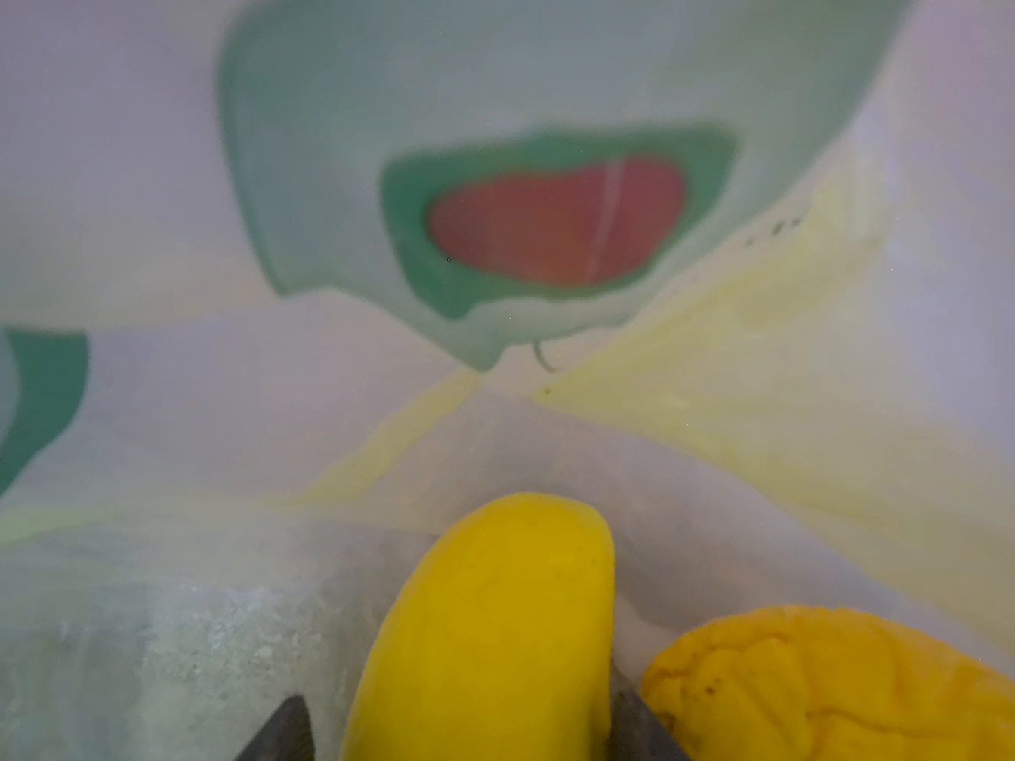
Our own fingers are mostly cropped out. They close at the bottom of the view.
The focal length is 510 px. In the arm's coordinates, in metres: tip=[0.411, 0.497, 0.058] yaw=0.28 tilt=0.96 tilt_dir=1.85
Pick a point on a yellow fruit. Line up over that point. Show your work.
Yellow fruit: at (472, 696)
Going straight down, the gripper lands at: (450, 722)
Gap right in the picture: about 0.003 m
Gap up in the picture: about 0.003 m
Picture right, in the arm's axes = (cos(yaw), sin(yaw)) = (cos(0.28), sin(0.28)) = (0.961, 0.276)
Picture up, in the arm's axes = (-sin(yaw), cos(yaw)) = (-0.276, 0.961)
Move = gap right * picture right + gap up * picture up = 0.003 * (0.961, 0.276) + 0.003 * (-0.276, 0.961) = (0.002, 0.004) m
Goal = tip + move = (0.411, 0.497) + (0.002, 0.004) = (0.413, 0.501) m
Distance to move = sqrt(0.002^2 + 0.004^2) = 0.004 m
Lined up to begin with (within 0.02 m)? 0.004 < 0.02, so yes
